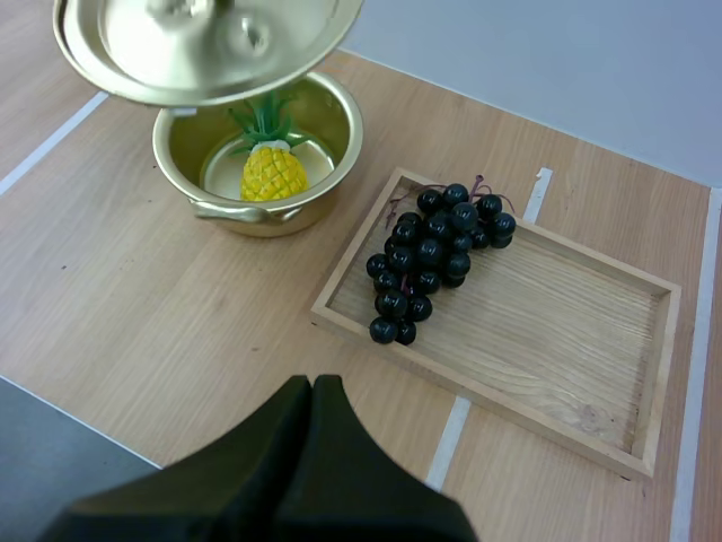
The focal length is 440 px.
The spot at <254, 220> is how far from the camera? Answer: About 29 centimeters
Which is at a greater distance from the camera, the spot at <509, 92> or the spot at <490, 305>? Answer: The spot at <509, 92>
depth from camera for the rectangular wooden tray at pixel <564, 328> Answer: About 35 centimeters
